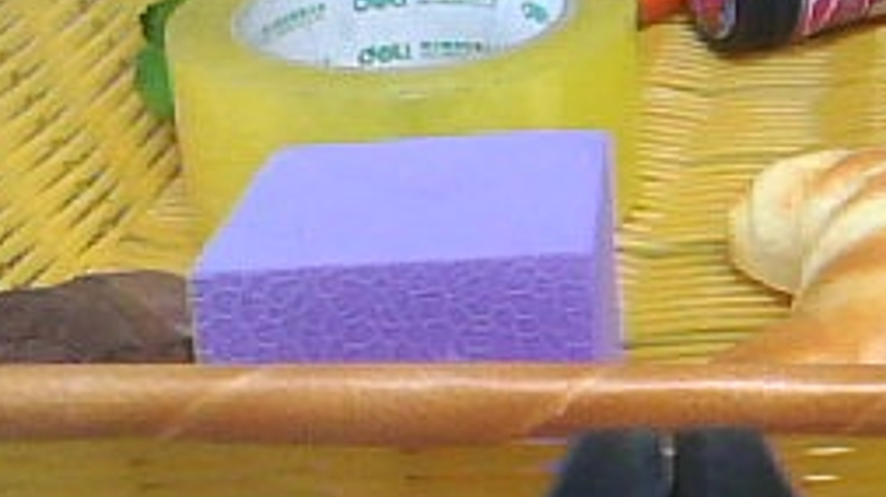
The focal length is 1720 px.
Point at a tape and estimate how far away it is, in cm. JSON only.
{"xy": [404, 12], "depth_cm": 45.2}
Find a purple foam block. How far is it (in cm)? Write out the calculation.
Location: (411, 250)
Endpoints: (204, 248), (610, 244)
Size in pixels = √((610 − 204)² + (248 − 244)²) = 406 px
Real size ≈ 6.1 cm
Distance = focal length × real size / size in pixels = 1720 × 6.1 / 406 = 25.8 cm
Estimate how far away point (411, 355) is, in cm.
25.3
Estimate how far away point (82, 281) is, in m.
0.326
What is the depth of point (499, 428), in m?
0.208
